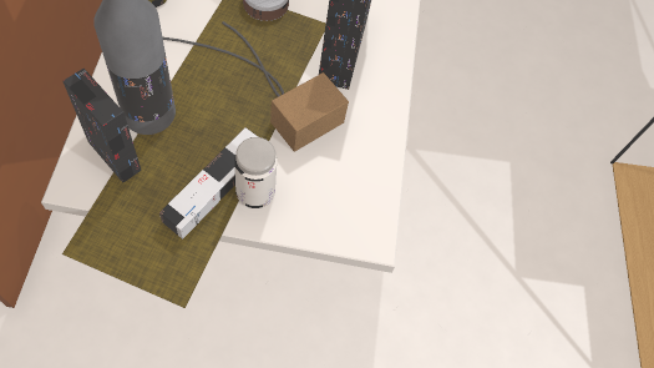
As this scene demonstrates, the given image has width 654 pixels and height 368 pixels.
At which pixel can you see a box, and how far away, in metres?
(104, 124), 0.870 metres

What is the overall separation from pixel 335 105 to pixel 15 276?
98.8 cm

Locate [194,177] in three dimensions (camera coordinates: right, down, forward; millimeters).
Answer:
(-201, -9, 997)

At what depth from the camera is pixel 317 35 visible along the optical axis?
1.191 m

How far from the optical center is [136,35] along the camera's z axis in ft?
2.808

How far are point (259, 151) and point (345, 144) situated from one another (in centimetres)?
20.8

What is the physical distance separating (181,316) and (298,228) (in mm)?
736

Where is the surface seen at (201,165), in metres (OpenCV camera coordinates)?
(-0.202, -0.030, 1.048)

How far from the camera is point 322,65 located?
1099 millimetres

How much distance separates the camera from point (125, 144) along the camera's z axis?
3.094 feet

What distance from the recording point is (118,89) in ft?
3.153

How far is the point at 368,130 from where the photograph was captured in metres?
1.110

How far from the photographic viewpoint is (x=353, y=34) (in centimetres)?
101.5

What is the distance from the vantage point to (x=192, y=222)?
0.980m

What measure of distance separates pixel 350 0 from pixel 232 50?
0.953 feet
